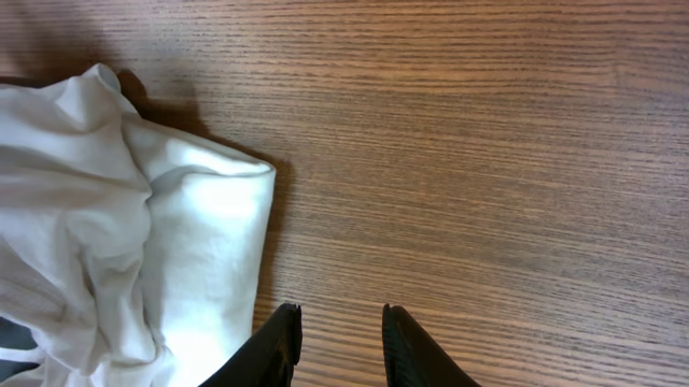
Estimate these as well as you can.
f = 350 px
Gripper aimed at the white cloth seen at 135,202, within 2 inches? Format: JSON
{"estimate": false}
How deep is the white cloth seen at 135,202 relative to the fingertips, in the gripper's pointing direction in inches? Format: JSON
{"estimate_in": 3.6}
